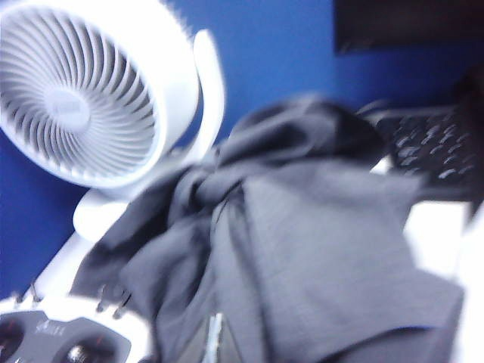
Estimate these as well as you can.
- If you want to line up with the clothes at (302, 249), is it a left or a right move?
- right
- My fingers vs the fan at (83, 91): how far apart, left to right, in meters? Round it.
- left: 0.16 m
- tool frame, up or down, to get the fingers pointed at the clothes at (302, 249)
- down
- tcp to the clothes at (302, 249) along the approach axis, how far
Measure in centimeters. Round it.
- ~10 cm
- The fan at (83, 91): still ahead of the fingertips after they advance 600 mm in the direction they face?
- no
